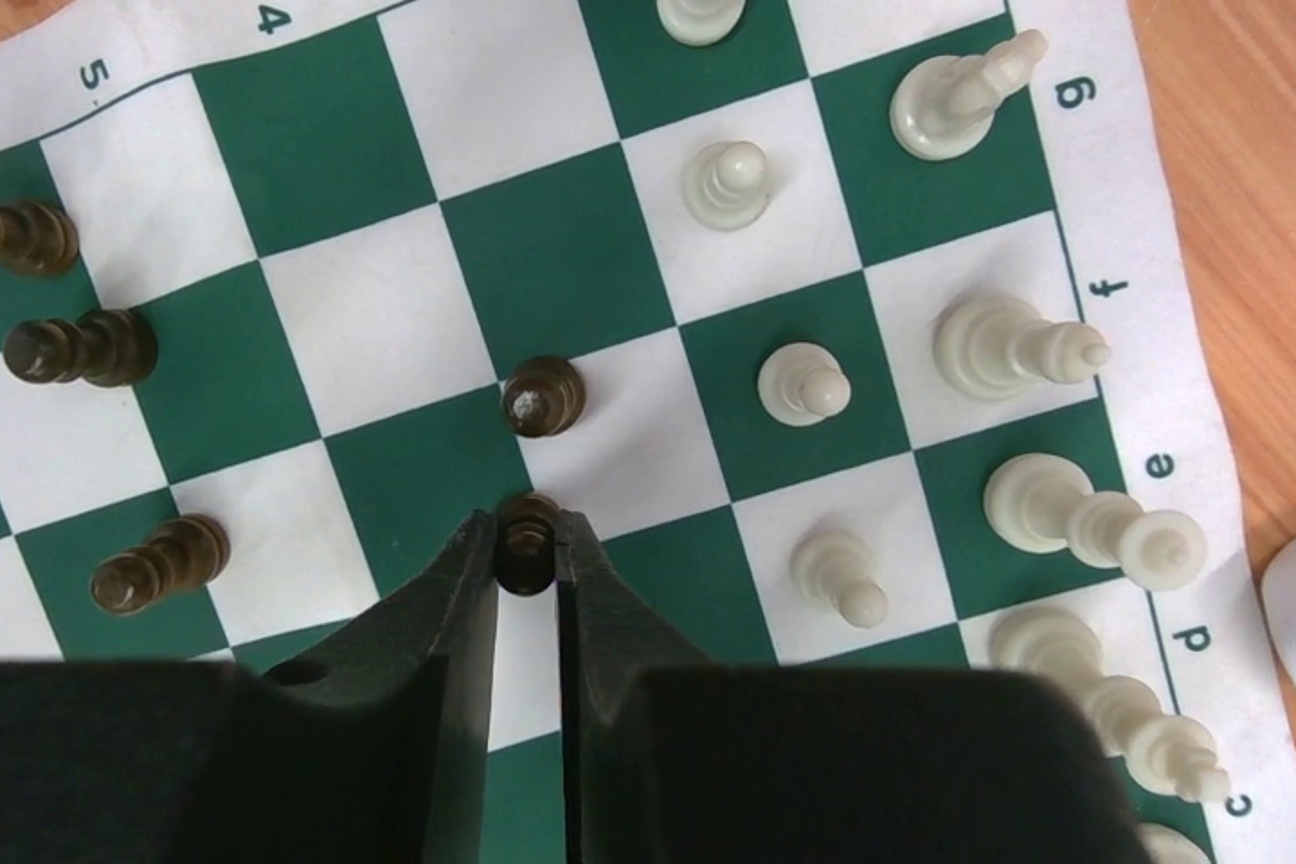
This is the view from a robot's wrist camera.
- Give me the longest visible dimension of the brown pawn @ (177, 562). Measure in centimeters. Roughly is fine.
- 3 centimeters.
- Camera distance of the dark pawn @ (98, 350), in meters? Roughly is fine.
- 0.14 meters.
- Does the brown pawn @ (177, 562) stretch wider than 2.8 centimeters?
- No.
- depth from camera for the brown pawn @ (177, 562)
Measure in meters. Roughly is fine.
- 0.15 meters.
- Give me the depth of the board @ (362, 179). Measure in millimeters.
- 151 millimeters.
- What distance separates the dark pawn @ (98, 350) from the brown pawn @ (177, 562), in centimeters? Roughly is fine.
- 4 centimeters.
